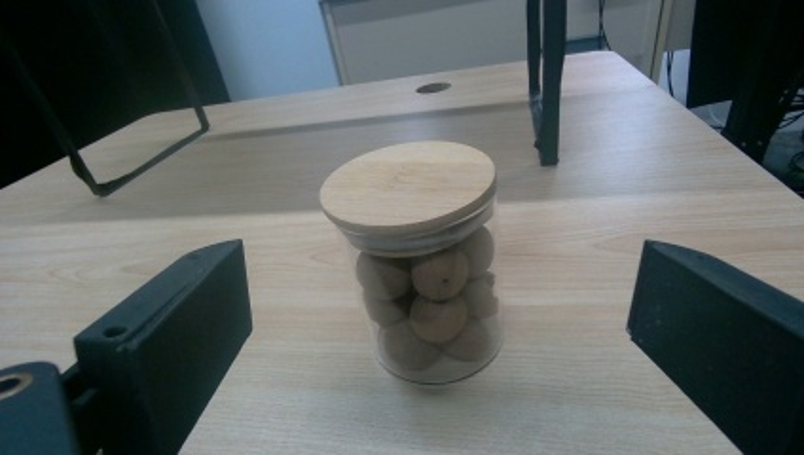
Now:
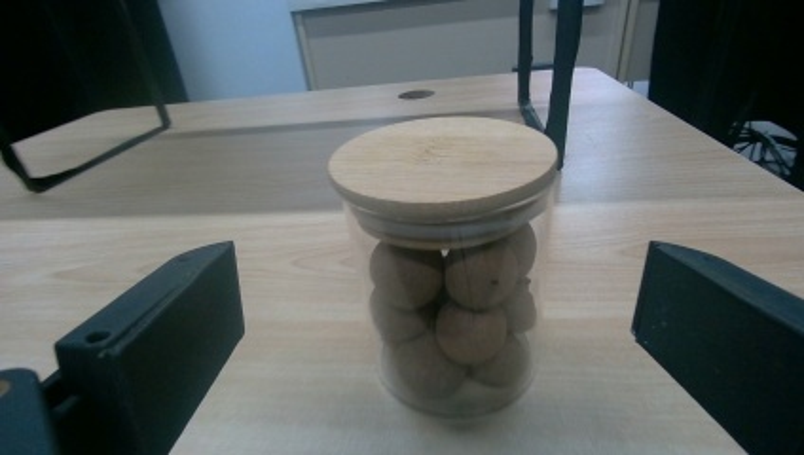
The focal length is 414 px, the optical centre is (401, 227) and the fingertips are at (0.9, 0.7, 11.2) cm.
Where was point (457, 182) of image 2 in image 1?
[411, 208]
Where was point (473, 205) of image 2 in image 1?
[419, 226]
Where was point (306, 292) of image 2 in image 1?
[321, 283]
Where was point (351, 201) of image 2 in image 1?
[335, 223]
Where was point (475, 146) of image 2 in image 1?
[433, 173]
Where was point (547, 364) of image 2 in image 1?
[510, 344]
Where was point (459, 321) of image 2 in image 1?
[428, 310]
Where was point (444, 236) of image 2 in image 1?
[403, 247]
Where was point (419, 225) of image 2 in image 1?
[384, 241]
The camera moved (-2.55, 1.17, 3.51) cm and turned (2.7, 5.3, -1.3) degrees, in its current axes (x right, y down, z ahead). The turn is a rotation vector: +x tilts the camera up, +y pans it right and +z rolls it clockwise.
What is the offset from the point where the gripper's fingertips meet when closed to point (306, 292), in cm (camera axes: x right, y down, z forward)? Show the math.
Same point in image 1: (321, 283)
Lens distortion: small
Corrected for the turn = (321, 283) rotated by (-2.7, -5.3, 1.3) degrees = (278, 302)
Parallax in x = 278 − 306 = -28 px
Pixels from centre = 278 − 401 = -123 px
Depth = (focal length × move right − pixels from centre × move ahead) ÷ parallax = (414 × (-2.55) − (-123) × 3.51) ÷ (-28) = (-1055.7 − (-431.73)) ÷ (-28) = -623.97 ÷ (-28) = 22.3 cm
Right of the camera = (x − centre x) × depth ÷ focal length = (306 − 401) × 22.3 ÷ 414 = -5.1 cm
Down from the camera = (y − centre y) × depth ÷ focal length = (292 − 227) × 22.3 ÷ 414 = 3.5 cm
Offset = (right, down, depth) − fingertips = (-5.1, 3.5, 22.3) − (0.9, 0.7, 11.2) = (-6.0, 2.8, 11.1) cm
If I closed now, would that point be between the fingertips? no
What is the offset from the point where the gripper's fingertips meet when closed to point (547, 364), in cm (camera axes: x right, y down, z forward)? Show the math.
Same point in image 1: (510, 344)
Lens distortion: small
Corrected for the turn = (510, 344) rotated by (-2.7, -5.3, 1.3) degrees = (468, 365)
Parallax in x = 468 − 547 = -79 px
Pixels from centre = 468 − 401 = 67 px
Depth = (focal length × move right − pixels from centre × move ahead) ÷ parallax = (414 × (-2.55) − 67 × 3.51) ÷ (-79) = (-1055.7 − 235.17) ÷ (-79) = -1290.87 ÷ (-79) = 16.3 cm
Right of the camera = (x − centre x) × depth ÷ focal length = (547 − 401) × 16.3 ÷ 414 = 5.7 cm
Down from the camera = (y − centre y) × depth ÷ focal length = (364 − 227) × 16.3 ÷ 414 = 5.4 cm
Offset = (right, down, depth) − fingertips = (5.7, 5.4, 16.3) − (0.9, 0.7, 11.2) = (4.8, 4.7, 5.1) cm
If I closed now, would that point be between the fingertips? no
